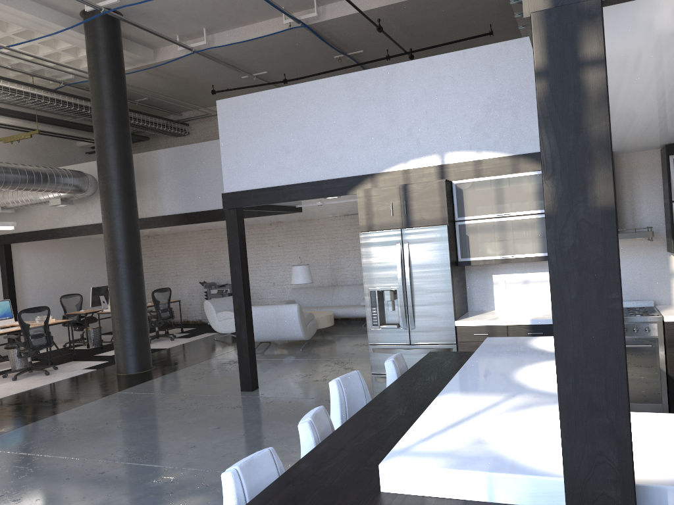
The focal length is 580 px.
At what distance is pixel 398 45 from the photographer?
382 inches

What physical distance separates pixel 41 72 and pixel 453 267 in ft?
30.1

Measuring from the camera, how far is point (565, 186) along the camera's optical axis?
4.60 ft

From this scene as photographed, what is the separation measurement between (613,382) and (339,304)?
36.3 feet

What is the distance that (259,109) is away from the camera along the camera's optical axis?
265 inches

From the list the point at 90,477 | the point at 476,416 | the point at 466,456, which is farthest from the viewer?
the point at 90,477

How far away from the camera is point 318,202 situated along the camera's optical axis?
8.29 meters

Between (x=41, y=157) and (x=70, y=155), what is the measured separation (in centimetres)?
79

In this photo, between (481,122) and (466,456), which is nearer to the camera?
(466,456)

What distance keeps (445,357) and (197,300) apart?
11313mm

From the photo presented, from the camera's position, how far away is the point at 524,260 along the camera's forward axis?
5.35 m

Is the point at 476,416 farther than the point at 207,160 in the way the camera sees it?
No

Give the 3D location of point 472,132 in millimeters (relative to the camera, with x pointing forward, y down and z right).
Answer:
(5803, -1284, 1345)

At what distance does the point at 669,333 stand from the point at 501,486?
3.65m

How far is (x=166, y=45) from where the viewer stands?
10.3 metres

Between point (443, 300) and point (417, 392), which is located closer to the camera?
point (417, 392)

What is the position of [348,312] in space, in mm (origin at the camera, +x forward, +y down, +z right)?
(11634, 1008, 230)

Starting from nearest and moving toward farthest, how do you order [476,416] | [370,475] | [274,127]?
[370,475]
[476,416]
[274,127]

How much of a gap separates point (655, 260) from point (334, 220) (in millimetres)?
8174

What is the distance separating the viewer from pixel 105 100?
8.61 m

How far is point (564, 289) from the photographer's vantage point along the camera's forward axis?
142 cm

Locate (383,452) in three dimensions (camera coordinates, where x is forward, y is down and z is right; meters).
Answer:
(2.22, 0.73, 0.18)

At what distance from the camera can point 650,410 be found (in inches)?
187
